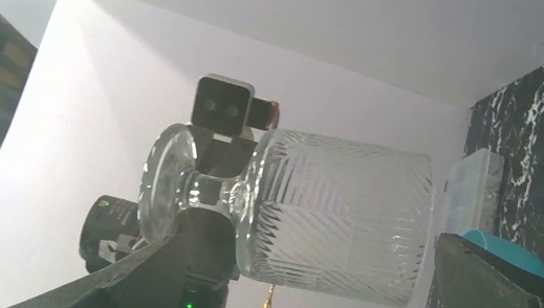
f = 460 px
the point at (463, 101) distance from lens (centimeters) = 100
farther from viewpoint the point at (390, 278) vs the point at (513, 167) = point at (513, 167)
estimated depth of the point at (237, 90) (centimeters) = 35
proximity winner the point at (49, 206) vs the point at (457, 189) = point at (457, 189)
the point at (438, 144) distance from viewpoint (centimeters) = 102
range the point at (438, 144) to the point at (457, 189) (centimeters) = 21
